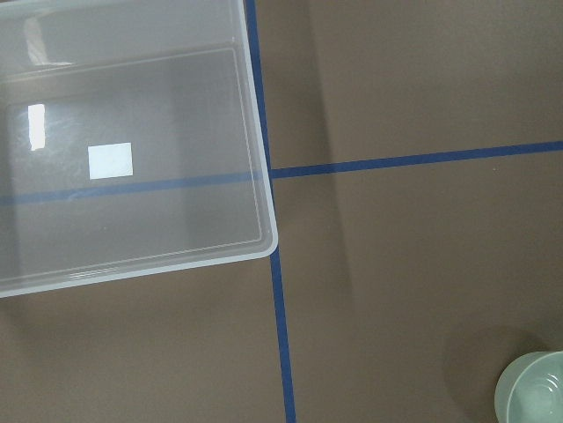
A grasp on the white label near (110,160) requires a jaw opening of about 4 cm.
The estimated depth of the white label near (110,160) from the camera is 43 cm.
